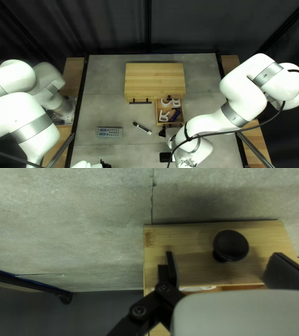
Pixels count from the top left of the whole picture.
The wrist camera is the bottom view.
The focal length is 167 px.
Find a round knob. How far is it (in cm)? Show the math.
Pixel: (231, 246)
Edge pixels: (213, 246), (249, 246)
Size in the image = 249 - 213 = 36 px
Physical size ~ 3.2 cm
Distance from the camera = focal length * physical size / size in the image = 167 * 3.2 / 36 = 14.8 cm
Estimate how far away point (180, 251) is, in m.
0.170
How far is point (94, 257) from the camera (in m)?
0.287
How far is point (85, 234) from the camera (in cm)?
20.7
